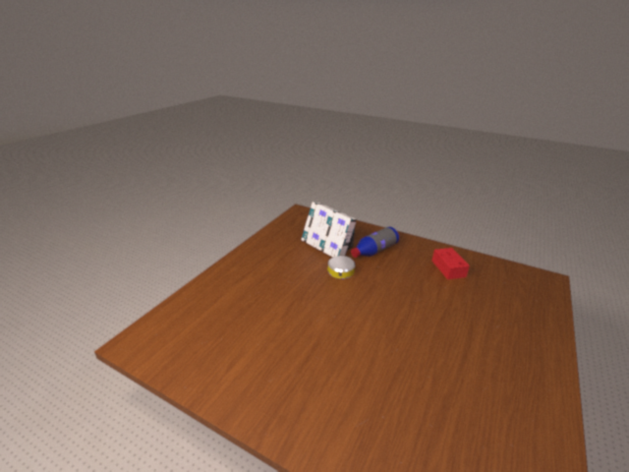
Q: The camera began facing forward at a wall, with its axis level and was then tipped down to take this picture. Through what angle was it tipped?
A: 31 deg
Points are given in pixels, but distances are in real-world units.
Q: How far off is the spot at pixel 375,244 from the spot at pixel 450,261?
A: 24.0 centimetres
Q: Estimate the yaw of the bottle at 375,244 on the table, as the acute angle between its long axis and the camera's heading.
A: 50 deg
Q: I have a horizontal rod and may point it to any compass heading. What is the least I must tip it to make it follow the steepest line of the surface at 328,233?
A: 68 deg
